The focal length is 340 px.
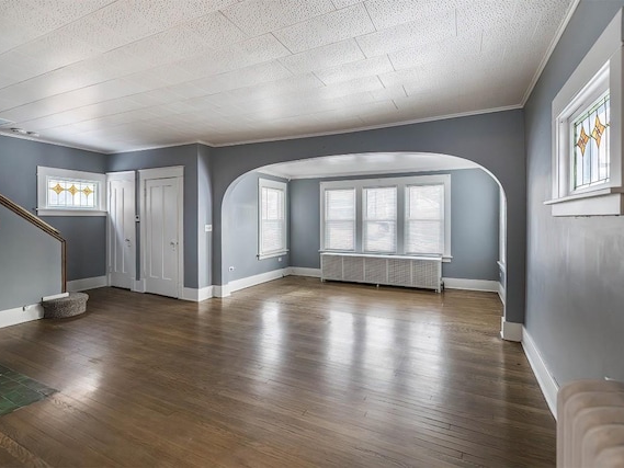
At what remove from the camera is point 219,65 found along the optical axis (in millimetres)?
2792

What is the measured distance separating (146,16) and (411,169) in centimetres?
580

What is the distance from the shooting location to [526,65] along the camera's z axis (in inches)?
113

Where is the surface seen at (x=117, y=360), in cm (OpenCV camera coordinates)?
(-188, 122, 319)

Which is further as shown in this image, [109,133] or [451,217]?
[451,217]

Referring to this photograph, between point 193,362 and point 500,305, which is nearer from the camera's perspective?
point 193,362

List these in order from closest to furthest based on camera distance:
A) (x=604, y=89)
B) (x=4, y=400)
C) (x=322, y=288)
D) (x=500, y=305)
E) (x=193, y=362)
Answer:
(x=604, y=89) < (x=4, y=400) < (x=193, y=362) < (x=500, y=305) < (x=322, y=288)

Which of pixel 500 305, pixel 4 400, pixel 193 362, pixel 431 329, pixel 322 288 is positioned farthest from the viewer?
pixel 322 288

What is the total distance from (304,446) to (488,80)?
336cm

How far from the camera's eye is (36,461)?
5.95ft

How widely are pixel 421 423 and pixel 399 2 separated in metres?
2.65

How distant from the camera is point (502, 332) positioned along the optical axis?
3.92 metres

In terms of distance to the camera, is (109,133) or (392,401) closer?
(392,401)

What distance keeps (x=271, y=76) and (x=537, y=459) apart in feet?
10.8

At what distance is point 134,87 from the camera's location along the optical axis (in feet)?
10.6

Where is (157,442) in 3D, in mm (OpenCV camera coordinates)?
(-940, 1263, 2012)

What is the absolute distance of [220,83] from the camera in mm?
3174

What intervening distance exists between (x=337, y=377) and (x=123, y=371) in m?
1.90

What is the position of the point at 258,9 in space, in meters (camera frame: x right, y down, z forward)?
(-0.33, -1.38, 2.06)

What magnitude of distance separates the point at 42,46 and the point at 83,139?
11.0 ft

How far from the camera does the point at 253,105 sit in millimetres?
3790

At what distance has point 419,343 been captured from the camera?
3.75m

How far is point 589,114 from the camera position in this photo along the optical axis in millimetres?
2002
